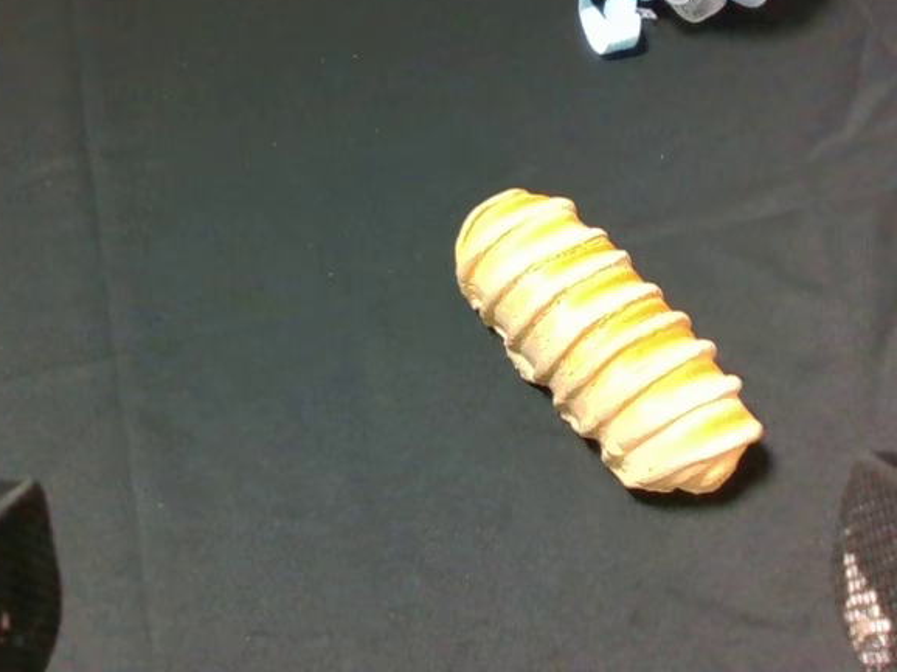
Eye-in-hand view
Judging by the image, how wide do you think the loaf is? 59mm.
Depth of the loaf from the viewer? 356mm.
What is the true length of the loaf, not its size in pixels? 146mm.
